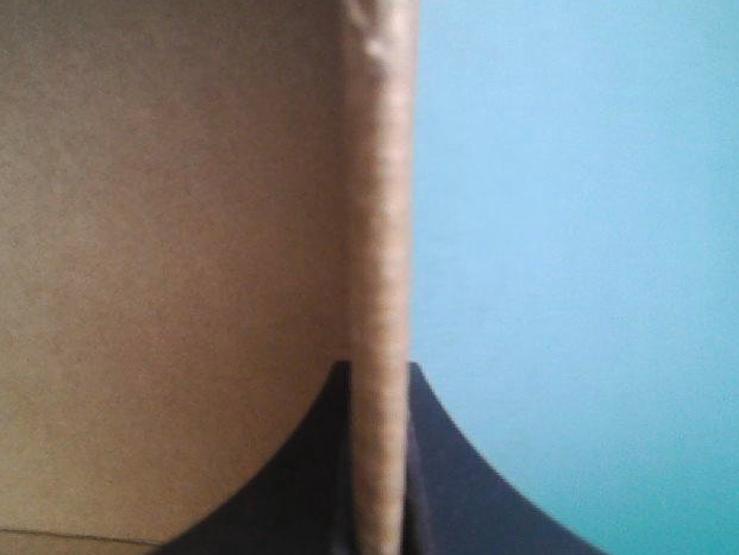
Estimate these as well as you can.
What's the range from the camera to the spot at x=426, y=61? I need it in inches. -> Looks like 9.6 in.
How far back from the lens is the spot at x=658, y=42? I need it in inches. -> It's 10.4 in away.
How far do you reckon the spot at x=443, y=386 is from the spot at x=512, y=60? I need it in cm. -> Around 16.5 cm.
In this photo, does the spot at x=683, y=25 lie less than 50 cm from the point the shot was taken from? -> Yes
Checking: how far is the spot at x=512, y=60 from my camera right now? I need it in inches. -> It's roughly 10.1 in from the lens.
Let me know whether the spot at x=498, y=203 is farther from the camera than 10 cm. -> Yes
